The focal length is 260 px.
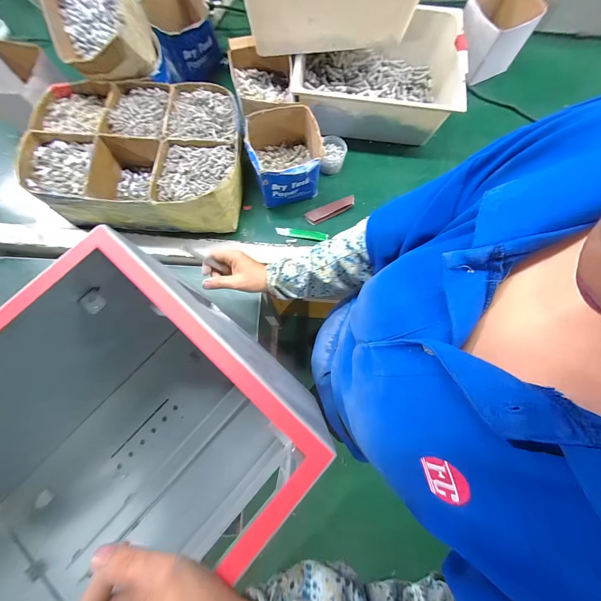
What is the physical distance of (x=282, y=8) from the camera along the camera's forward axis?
1.490ft

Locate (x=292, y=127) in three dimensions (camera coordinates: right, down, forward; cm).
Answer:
(-1.6, -36.8, 54.9)

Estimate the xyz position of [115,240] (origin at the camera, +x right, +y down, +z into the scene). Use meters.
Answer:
(-0.177, -0.057, 0.247)

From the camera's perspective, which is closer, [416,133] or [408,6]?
[408,6]

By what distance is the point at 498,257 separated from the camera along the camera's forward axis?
0.167 meters

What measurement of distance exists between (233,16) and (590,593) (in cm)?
113.2

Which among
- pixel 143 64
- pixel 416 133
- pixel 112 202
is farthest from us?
pixel 416 133

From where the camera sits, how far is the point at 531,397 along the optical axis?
134 mm

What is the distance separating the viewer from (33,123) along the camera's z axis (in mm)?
522

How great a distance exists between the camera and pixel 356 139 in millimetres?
639

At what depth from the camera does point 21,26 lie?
0.761 metres

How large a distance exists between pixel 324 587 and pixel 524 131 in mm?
401

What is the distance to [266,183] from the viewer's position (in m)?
0.511

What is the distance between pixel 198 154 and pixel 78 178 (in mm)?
232

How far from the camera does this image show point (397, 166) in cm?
62.3

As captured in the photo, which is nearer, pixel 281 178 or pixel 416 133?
pixel 281 178

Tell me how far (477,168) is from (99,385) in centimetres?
65.0

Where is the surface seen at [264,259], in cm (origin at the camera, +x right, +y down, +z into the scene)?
(-8.1, -9.1, 57.8)

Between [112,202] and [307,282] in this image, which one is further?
[112,202]

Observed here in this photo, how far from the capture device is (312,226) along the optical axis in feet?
1.921

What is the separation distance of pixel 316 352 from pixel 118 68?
2.231 ft

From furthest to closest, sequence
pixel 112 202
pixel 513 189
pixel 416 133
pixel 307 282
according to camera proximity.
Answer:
pixel 416 133
pixel 112 202
pixel 307 282
pixel 513 189

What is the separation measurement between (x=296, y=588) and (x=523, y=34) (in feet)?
3.498
